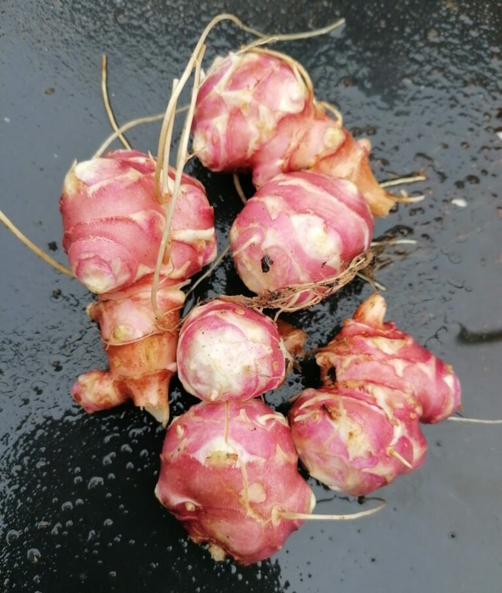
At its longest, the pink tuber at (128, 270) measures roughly 91mm.
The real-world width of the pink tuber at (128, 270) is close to 50mm.
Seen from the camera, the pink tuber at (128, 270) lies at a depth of 295mm.
